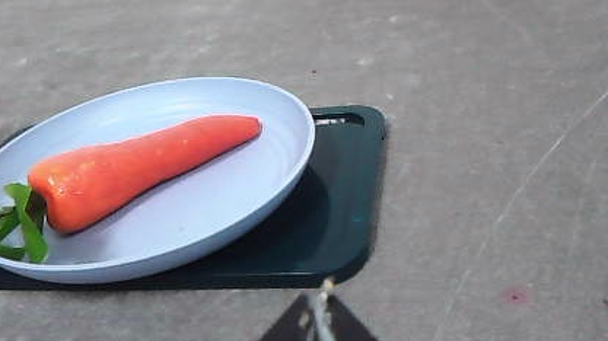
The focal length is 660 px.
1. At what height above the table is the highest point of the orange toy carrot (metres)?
around 0.047 m
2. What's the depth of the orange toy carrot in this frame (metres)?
around 0.340 m
